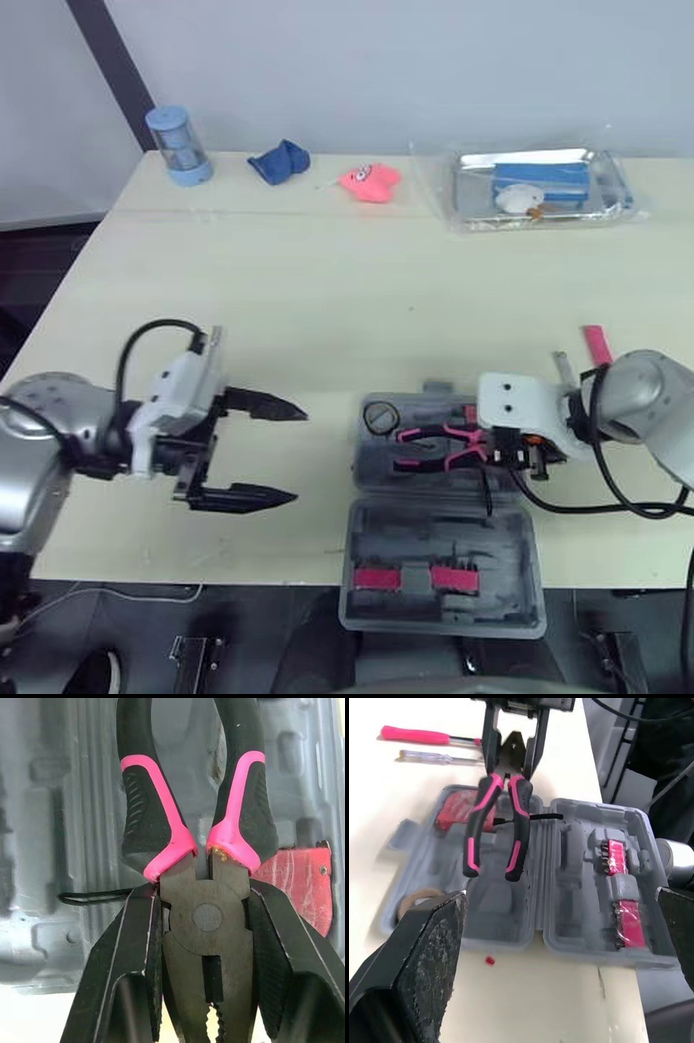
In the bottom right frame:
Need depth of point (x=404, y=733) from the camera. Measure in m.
~0.428 m
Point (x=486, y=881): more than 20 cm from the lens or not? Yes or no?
yes
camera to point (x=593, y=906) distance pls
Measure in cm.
~24.5 cm
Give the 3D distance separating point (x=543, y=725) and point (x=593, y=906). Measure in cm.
~16.2 cm
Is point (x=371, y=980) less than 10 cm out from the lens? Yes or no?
yes
